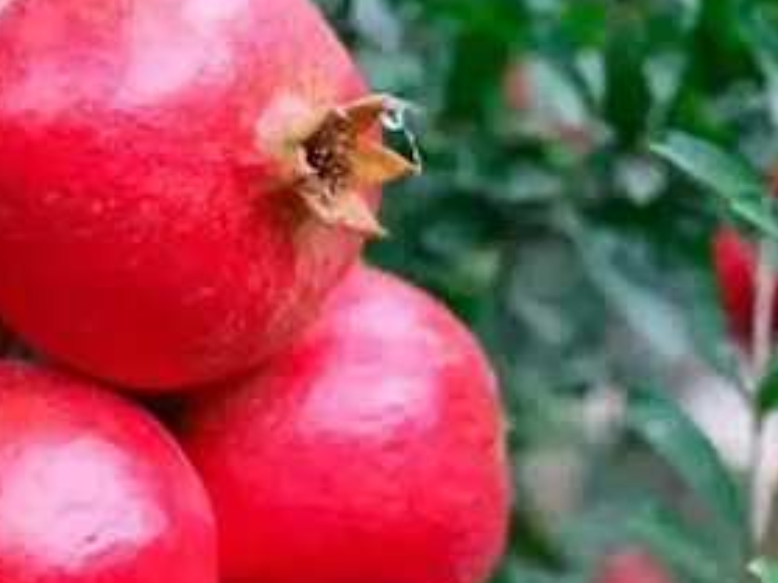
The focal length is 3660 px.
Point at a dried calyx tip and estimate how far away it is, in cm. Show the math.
Location: (347, 163)
Opposite edges: (330, 224), (366, 96)
Apparent span = sqrt((366 - 330)^2 + (224 - 96)^2) = 133 px
Real span ≈ 2.5 cm
Depth = focal length * real span / apparent span = 3660 * 2.5 / 133 = 68.8 cm
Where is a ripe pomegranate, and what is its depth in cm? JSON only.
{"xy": [151, 163], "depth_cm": 68.5}
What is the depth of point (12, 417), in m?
0.694
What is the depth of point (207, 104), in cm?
68.6
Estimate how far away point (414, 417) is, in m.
0.738
